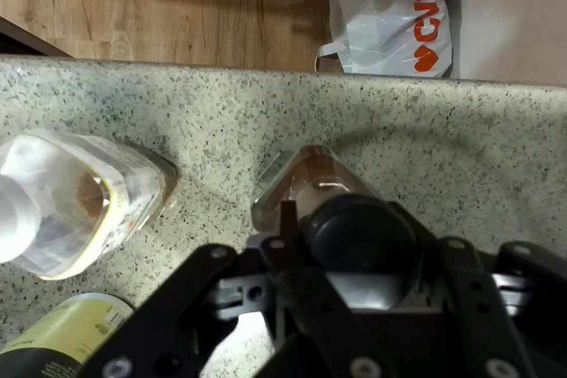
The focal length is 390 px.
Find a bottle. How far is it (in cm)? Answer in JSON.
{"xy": [70, 189], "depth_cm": 15.8}
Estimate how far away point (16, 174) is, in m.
0.145
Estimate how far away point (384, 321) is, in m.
0.094
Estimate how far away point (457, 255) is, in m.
0.120
